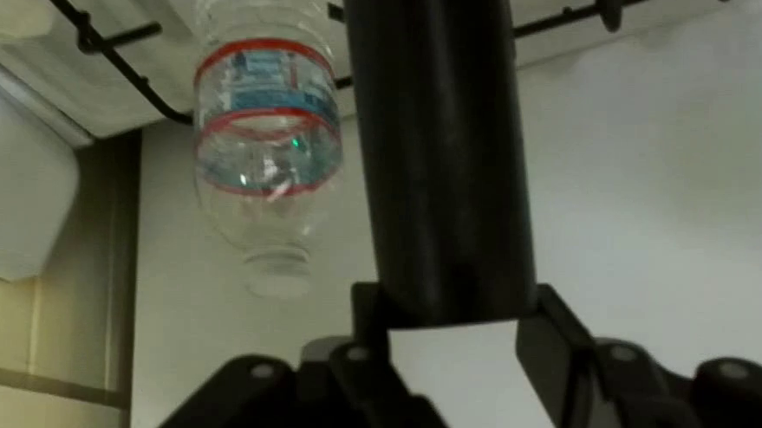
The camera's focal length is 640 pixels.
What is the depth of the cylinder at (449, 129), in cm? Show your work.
Physical size ≈ 3.9 cm
Edges: (360, 140), (519, 121)
Size in pixels = √((519 - 360)² + (140 - 121)²) = 160 px
Depth = focal length · physical size / size in pixels = 640 · 3.9 / 160 = 15.6 cm
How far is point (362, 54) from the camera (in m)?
0.157
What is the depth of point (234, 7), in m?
0.276
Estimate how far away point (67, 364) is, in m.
0.490
